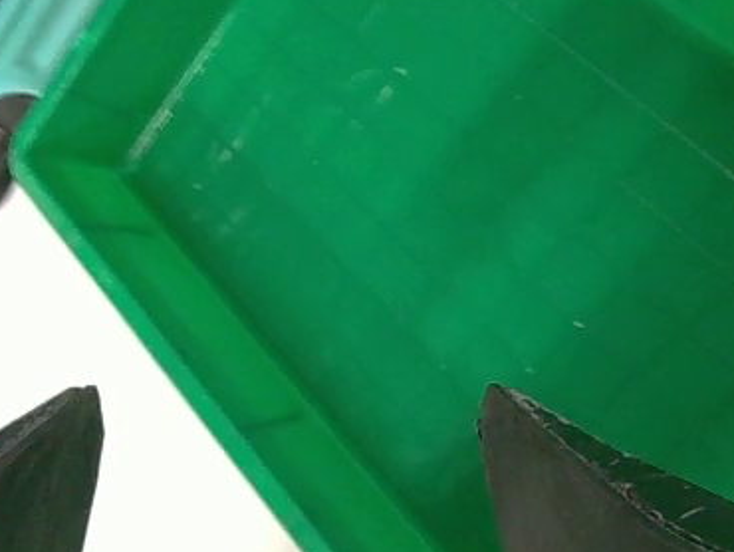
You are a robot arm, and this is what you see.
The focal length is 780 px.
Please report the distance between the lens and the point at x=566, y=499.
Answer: approximately 0.106 m
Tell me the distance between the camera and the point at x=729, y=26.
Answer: approximately 0.281 m
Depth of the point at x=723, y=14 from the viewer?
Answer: approximately 0.277 m
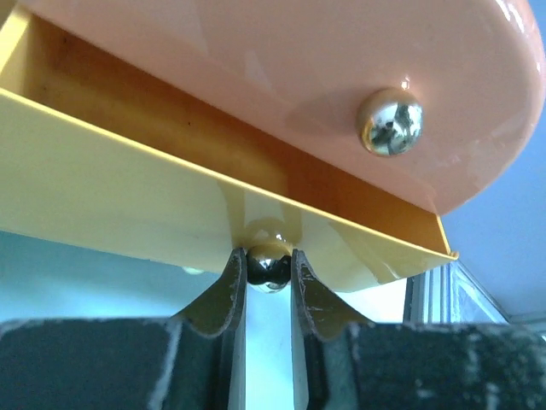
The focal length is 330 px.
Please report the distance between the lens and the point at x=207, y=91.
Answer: approximately 0.106 m
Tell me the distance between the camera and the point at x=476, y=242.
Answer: approximately 0.578 m
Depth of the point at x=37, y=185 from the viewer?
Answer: approximately 0.101 m
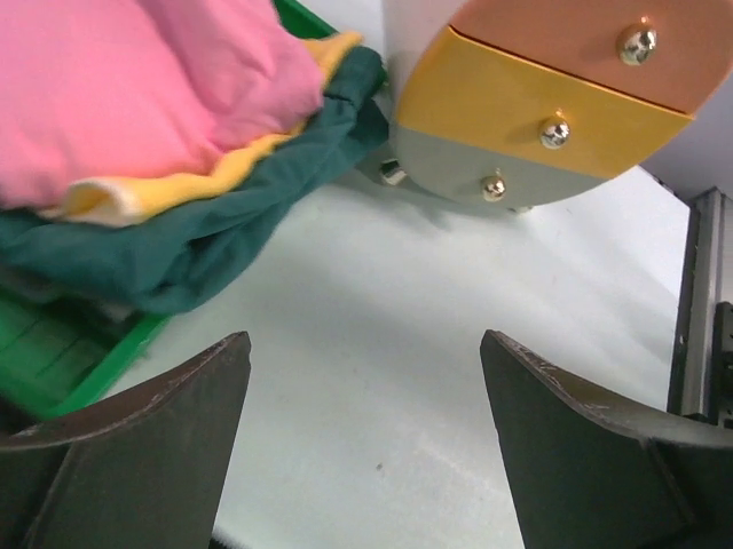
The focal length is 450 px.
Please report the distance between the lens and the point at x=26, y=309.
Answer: approximately 0.263 m
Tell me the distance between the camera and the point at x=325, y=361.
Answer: approximately 0.337 m
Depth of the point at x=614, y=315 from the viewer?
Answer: approximately 0.473 m
